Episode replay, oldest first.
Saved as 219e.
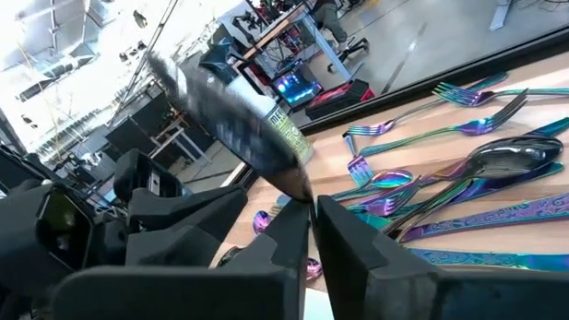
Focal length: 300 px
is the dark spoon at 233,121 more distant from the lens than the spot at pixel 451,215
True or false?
false

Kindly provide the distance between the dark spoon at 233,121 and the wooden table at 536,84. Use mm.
345 mm

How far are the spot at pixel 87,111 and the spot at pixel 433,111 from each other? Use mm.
5069 mm

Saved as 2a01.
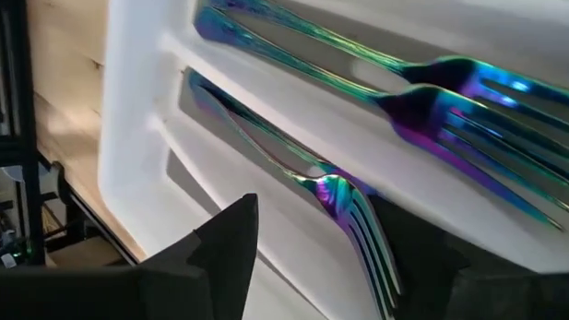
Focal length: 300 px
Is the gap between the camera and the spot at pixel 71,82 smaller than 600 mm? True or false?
true

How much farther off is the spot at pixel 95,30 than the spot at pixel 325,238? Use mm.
138 mm

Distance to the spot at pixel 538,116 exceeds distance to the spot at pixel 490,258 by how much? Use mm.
33 mm

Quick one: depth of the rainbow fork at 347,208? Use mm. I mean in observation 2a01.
134 mm

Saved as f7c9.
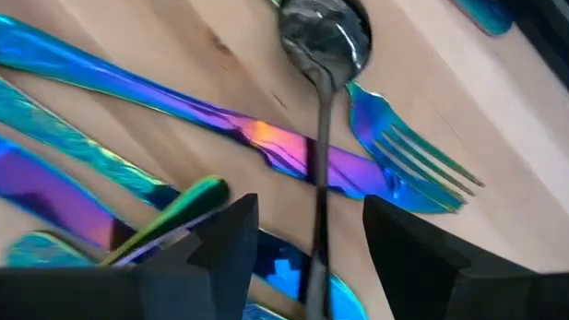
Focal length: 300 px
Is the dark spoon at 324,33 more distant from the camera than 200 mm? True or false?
false

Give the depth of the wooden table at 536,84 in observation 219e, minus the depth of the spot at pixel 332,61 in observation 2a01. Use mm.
149 mm

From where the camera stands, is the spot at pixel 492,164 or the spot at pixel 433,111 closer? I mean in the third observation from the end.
the spot at pixel 492,164

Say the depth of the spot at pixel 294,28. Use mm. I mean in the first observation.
3289 mm

